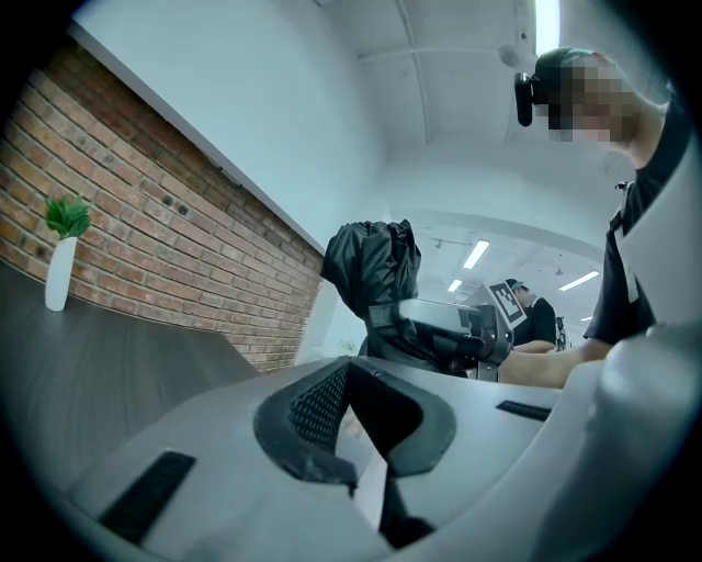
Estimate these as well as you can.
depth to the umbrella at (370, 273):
164 mm.
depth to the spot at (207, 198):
532 mm.
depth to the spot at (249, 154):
520 mm.
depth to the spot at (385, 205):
1469 mm.
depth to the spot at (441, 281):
4572 mm.
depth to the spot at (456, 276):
4086 mm.
